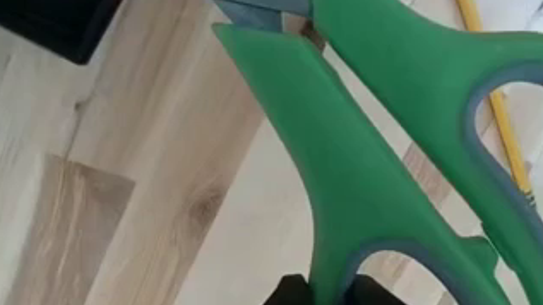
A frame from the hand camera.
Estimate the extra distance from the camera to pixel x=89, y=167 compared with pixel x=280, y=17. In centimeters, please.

14.6 centimeters

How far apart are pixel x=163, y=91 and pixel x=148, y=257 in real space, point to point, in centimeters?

8.2 centimeters

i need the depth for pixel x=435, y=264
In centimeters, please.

9.4 centimeters

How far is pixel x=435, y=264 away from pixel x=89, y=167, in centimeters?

18.1 centimeters

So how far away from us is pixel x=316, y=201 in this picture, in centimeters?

9.5 centimeters

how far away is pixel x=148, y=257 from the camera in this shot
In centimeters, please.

26.7 centimeters

